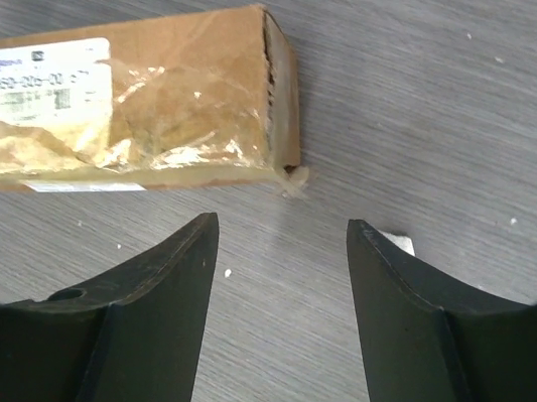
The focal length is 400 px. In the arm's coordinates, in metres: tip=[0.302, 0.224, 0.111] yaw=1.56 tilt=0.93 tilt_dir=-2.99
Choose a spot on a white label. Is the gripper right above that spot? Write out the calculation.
White label: pixel (47, 85)
Spot straight below the gripper: (316, 215)
Offset right in the picture ≈ -0.127 m
Offset up in the picture ≈ 0.068 m
Picture right, in the arm's axes = (cos(yaw), sin(yaw)) = (cos(1.56), sin(1.56)) = (0.011, 1.000)
Picture up, in the arm's axes = (-sin(yaw), cos(yaw)) = (-1.000, 0.011)
Move = offset right × picture right + offset up × picture up = -0.127 × (0.011, 1.000) + 0.068 × (-1.000, 0.011) = (-0.069, -0.126) m
Goal = tip + move = (0.302, 0.224) + (-0.069, -0.126) = (0.233, 0.098) m
Distance to move = √((-0.069)² + (-0.126)²) = 0.144 m
Lined up (within 0.02 m)? 0.144 ≥ 0.02, so no
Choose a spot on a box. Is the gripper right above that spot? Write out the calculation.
Box: pixel (179, 101)
Spot straight below the gripper: (316, 215)
Offset right in the picture ≈ -0.054 m
Offset up in the picture ≈ 0.055 m
Picture right, in the arm's axes = (cos(yaw), sin(yaw)) = (cos(1.56), sin(1.56)) = (0.011, 1.000)
Picture up, in the arm's axes = (-sin(yaw), cos(yaw)) = (-1.000, 0.011)
Move = offset right × picture right + offset up × picture up = -0.054 × (0.011, 1.000) + 0.055 × (-1.000, 0.011) = (-0.056, -0.053) m
Goal = tip + move = (0.302, 0.224) + (-0.056, -0.053) = (0.246, 0.171) m
Distance to move = √((-0.056)² + (-0.053)²) = 0.077 m
Lined up (within 0.02 m)? 0.077 ≥ 0.02, so no
